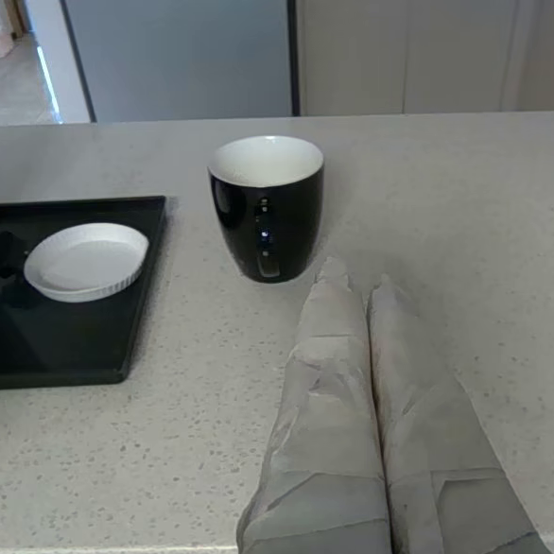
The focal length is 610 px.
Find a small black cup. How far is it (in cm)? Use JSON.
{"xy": [265, 168], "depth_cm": 50.2}
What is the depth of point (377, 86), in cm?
195.0
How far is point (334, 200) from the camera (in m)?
0.601
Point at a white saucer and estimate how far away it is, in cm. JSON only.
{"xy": [84, 263], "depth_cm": 51.9}
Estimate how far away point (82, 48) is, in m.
1.732
